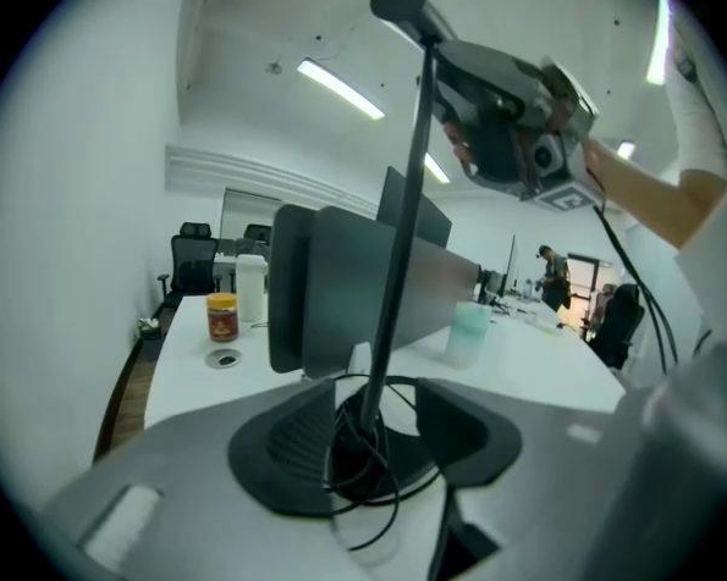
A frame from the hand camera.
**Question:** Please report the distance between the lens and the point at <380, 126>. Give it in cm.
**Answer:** About 259.9 centimeters

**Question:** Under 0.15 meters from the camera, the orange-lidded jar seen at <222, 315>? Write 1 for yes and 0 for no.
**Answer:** 0

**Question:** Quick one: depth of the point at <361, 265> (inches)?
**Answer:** About 10.7 inches

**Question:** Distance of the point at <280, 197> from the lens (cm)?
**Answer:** About 283.2 centimeters

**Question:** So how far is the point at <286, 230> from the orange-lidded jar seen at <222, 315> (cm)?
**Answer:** About 25.8 centimeters

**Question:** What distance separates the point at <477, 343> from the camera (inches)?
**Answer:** About 13.3 inches

